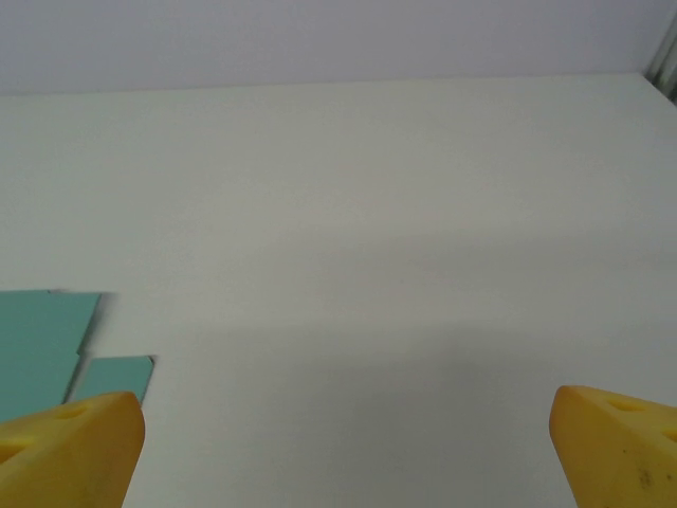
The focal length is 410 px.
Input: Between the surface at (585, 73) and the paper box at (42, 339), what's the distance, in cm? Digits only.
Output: 52.4
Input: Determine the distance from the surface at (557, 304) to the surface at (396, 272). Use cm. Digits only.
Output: 9.5
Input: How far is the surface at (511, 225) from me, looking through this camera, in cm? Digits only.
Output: 28.3
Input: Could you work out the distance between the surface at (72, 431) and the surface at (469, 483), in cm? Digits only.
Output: 16.1
